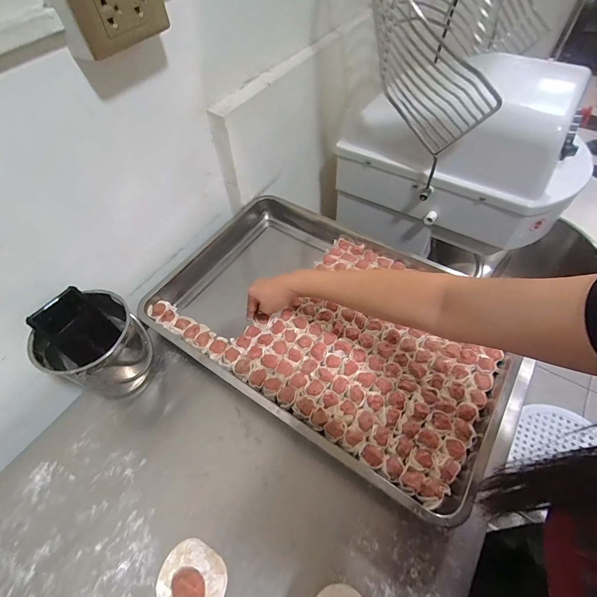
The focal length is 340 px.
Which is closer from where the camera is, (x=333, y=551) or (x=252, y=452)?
(x=333, y=551)

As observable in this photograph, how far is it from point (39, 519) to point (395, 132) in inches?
36.31

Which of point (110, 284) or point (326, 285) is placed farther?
point (110, 284)

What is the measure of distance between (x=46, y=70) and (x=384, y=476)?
0.669 metres

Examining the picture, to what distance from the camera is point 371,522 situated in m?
0.443

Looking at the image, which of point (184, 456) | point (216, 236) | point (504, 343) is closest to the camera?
point (504, 343)

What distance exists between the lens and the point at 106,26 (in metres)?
0.376

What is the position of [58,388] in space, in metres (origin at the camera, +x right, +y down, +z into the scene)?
(-0.368, 0.138, 0.522)

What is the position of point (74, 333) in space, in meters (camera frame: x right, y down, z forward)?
(-0.349, 0.054, 0.531)

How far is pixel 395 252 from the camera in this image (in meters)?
0.667

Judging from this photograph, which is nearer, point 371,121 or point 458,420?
point 458,420

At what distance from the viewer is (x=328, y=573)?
1.376 ft

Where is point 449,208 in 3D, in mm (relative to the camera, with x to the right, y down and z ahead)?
(342, -205, 772)

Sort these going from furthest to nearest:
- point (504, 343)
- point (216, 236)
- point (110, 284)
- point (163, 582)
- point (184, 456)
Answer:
point (216, 236)
point (110, 284)
point (184, 456)
point (163, 582)
point (504, 343)

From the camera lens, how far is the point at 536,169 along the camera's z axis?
0.644 m

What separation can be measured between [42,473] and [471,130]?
900 mm

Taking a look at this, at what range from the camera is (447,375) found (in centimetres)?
52.9

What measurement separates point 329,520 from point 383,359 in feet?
0.788

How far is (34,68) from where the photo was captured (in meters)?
0.412

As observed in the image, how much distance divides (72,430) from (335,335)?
43.8cm

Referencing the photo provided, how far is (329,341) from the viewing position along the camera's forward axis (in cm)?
56.9

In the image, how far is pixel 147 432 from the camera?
52.5 centimetres

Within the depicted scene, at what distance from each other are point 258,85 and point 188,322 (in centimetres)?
46.8
